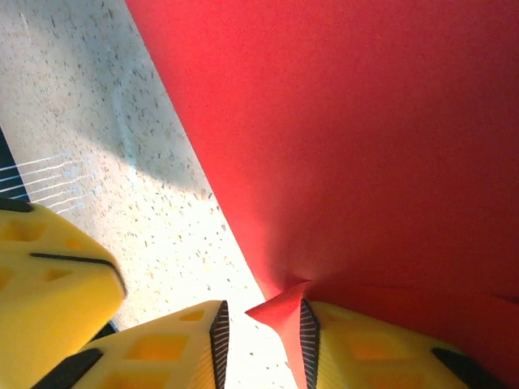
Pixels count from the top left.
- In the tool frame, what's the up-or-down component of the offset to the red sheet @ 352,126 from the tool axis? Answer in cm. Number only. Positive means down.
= -5.7
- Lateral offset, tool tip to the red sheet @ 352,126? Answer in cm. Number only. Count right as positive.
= 1.7
